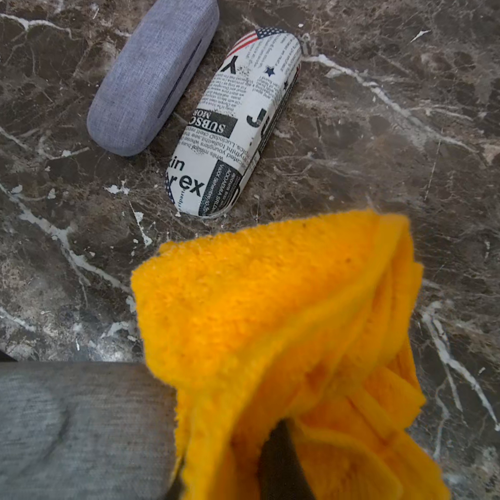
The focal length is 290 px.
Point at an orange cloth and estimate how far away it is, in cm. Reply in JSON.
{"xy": [238, 287], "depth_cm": 8.1}
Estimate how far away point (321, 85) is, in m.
0.26
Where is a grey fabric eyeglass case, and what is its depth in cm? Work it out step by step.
Location: (149, 77)
Edges: (124, 47), (186, 86)
Size in the image = sqrt((186 - 124)^2 + (86 - 47)^2) = 73 px
Physical size: about 6.0 cm
Distance = focal length * physical size / size in the image = 290 * 6.0 / 73 = 23.8 cm
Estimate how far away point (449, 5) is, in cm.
25.1
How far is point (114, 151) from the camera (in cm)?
25.2
